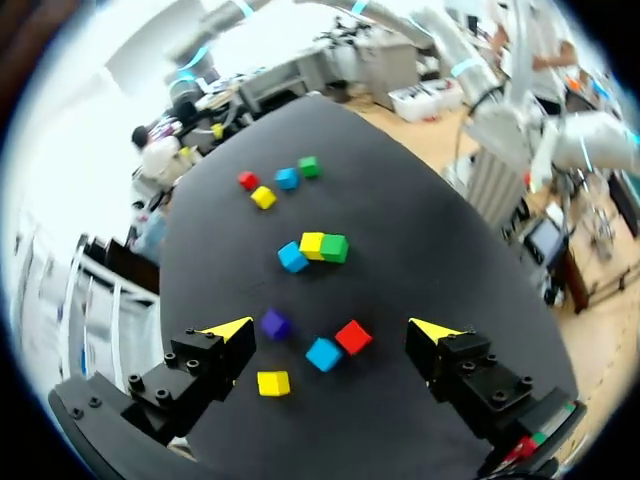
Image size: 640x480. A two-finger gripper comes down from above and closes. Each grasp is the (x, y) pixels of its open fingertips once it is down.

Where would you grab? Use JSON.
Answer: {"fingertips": [[253, 213], [277, 188]]}

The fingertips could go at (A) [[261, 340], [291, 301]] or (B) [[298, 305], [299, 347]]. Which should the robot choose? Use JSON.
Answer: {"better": "A", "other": "slips"}

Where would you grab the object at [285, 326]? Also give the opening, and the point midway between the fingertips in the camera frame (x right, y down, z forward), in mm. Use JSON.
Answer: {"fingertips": [[280, 347], [281, 306]], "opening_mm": 60, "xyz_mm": [-69, 116, 276]}

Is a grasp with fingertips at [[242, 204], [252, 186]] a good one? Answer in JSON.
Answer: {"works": false, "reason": "finger_hits_object"}

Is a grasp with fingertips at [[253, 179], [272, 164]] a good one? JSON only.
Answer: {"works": false, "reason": "finger_hits_object"}

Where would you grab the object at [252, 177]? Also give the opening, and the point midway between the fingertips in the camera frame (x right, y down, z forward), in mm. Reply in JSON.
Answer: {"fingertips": [[240, 191], [259, 175]], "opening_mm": 59, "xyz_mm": [-191, -146, 464]}

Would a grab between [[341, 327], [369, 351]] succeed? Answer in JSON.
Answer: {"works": true}

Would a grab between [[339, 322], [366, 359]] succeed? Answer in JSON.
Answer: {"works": true}

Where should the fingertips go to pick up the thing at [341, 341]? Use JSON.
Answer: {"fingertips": [[338, 317], [375, 360]]}

